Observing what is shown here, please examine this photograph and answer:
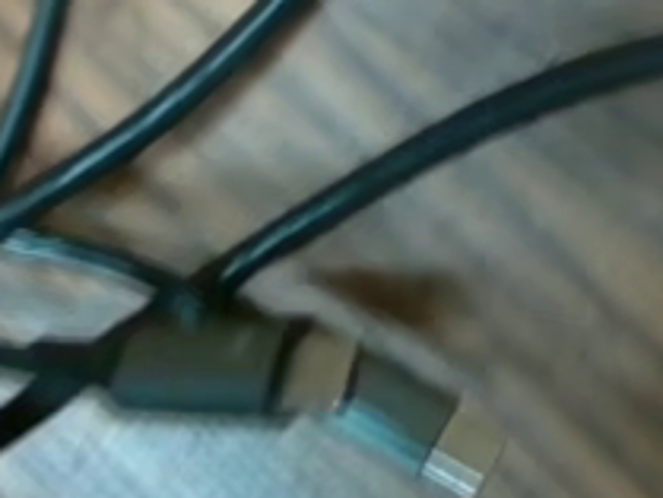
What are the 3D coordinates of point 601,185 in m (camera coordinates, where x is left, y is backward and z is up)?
(-0.035, -0.130, 0.008)

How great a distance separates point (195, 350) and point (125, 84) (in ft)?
0.13

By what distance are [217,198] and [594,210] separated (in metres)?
0.05

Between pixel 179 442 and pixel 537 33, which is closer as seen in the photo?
pixel 537 33

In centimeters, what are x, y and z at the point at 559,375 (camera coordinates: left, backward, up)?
(-3.0, -13.5, -1.6)

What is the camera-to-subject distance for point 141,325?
5.71 inches

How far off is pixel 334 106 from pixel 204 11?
2.3 cm

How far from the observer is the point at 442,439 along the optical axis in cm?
13.6

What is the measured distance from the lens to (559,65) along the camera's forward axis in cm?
12.8

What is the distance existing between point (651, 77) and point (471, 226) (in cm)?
3.0

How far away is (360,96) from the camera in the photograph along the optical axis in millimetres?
137

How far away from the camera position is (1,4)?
151 mm

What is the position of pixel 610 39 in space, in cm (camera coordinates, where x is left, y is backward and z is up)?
(-3.5, -12.7, 2.6)

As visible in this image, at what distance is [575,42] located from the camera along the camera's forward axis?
128mm

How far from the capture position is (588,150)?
12.9cm

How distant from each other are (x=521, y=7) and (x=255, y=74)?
3.8 cm

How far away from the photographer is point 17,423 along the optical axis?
6.28 inches

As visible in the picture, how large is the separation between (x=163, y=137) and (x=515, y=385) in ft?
0.20

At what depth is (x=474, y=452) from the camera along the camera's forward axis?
0.14m
